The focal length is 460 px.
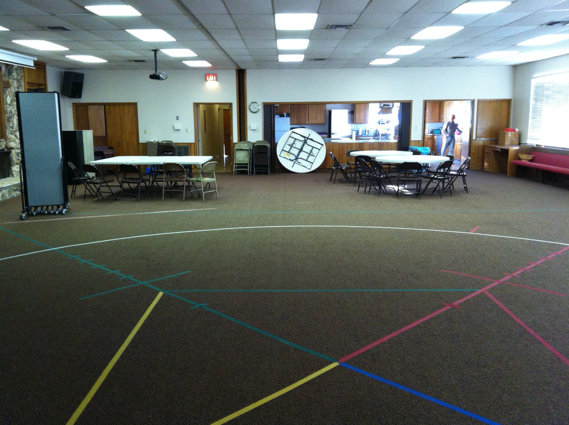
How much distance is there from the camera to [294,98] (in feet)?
46.8

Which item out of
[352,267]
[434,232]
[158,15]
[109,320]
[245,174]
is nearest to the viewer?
[109,320]

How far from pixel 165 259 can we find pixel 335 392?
3004 mm

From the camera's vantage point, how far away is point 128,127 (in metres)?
14.5

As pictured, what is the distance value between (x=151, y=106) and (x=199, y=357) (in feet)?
41.3

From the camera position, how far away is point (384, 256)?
5117mm

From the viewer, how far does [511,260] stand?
4.96m

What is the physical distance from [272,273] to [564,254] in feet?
10.8

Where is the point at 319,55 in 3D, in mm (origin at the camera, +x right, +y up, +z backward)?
(881, 3936, -11585)

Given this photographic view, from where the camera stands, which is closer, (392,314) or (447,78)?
(392,314)

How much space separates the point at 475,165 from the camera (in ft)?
47.9

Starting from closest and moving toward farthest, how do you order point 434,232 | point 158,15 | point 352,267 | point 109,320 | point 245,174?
point 109,320
point 352,267
point 434,232
point 158,15
point 245,174

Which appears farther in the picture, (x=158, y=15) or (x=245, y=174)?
(x=245, y=174)

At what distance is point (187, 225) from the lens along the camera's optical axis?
6785 millimetres

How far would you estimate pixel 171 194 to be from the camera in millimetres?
9758

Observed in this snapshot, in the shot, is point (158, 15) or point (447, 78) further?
point (447, 78)

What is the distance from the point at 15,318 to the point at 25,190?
14.7ft

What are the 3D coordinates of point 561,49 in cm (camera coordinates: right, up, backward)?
(653, 384, -1087)

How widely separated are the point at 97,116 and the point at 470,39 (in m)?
10.9

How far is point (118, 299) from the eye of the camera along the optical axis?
3.96 metres

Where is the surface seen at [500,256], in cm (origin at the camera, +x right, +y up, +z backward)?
(238, -49, -510)

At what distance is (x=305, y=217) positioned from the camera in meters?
7.31

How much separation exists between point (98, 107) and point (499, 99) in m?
12.4
